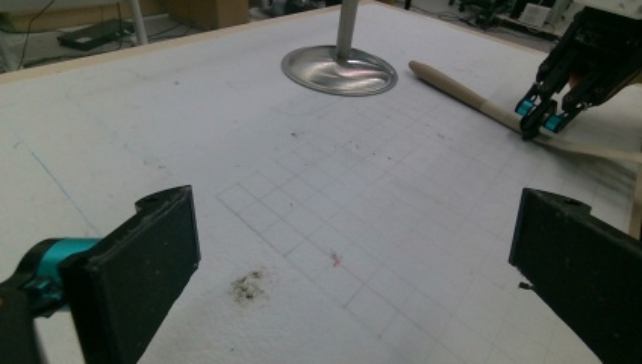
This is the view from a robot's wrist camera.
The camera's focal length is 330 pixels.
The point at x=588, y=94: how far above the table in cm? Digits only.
5.7

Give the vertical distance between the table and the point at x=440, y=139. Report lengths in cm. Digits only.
0.0

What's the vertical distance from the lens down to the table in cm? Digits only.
17.3

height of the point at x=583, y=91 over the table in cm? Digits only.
5.9

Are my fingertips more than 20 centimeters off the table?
no

